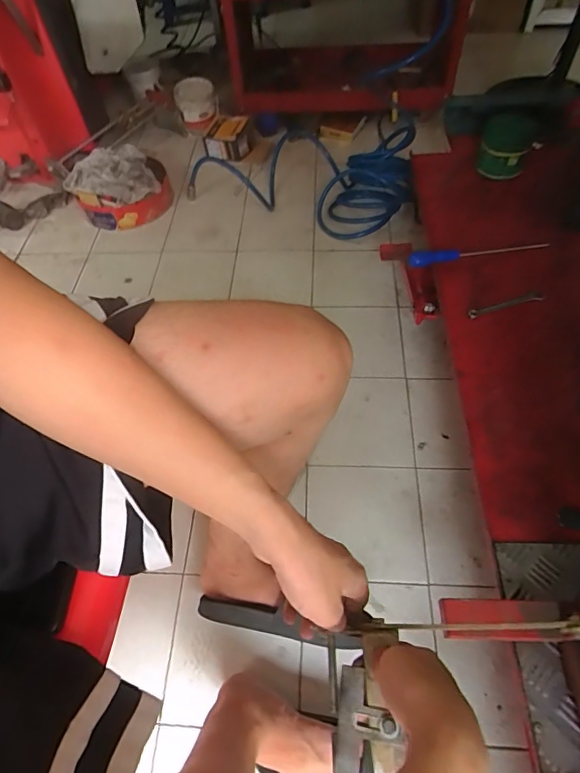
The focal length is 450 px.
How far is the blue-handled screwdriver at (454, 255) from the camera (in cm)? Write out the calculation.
Edges: (409, 254), (550, 246)
Actual size parallel to the image plane ≈ 25.5 cm
Apparent size = √((550 − 409)² + (254 − 246)²) = 141 px
Distance from the camera = focal length × actual size ÷ apparent size = 450 × 25.5 ÷ 141 = 81.4 cm
